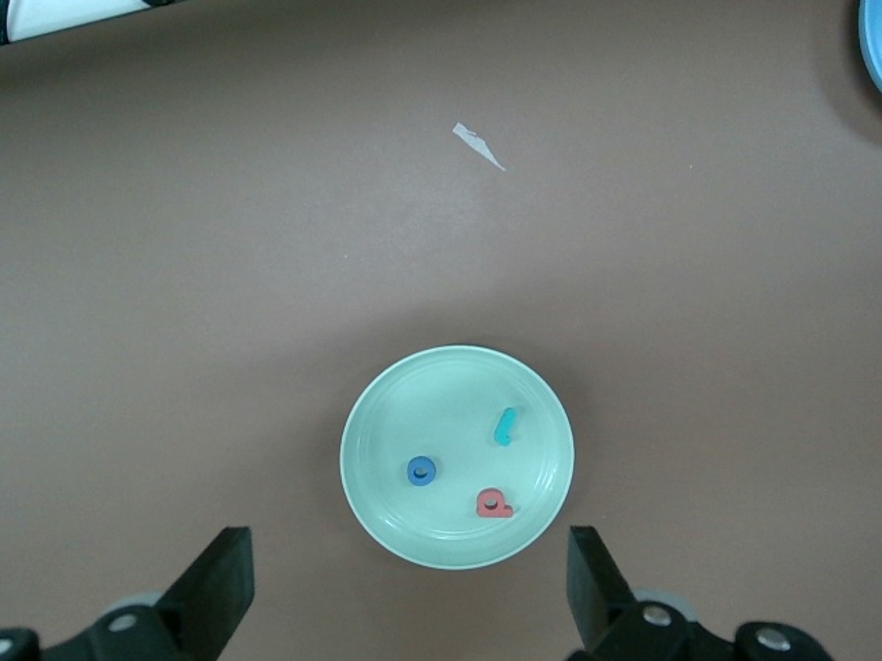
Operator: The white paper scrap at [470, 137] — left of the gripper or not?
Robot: No.
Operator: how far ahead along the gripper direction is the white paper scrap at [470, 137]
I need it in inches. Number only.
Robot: 11.8
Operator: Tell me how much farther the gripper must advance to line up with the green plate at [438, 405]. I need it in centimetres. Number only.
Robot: 30.1
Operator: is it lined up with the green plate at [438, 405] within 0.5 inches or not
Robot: No.
